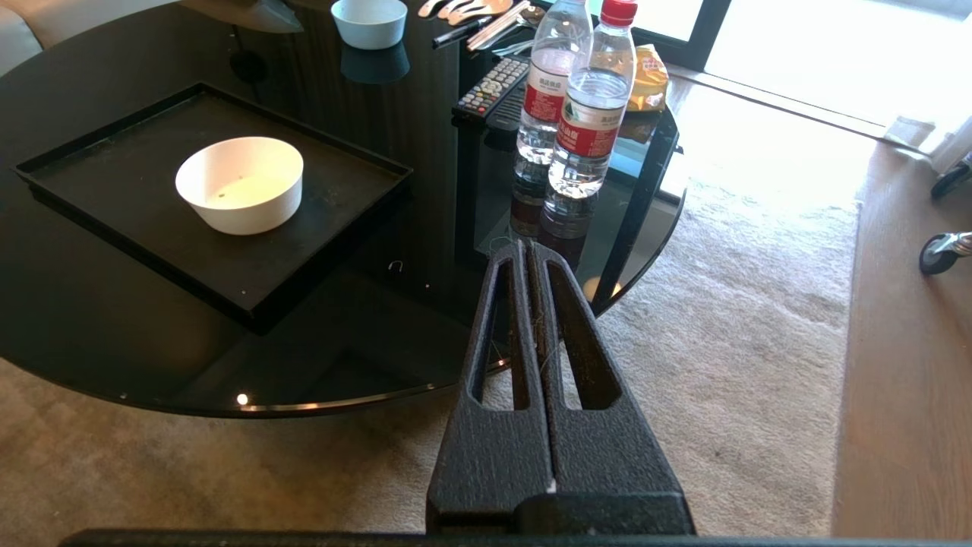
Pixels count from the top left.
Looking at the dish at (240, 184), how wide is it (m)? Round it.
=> 0.12 metres.
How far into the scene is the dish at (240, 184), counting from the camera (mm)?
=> 526 millimetres.
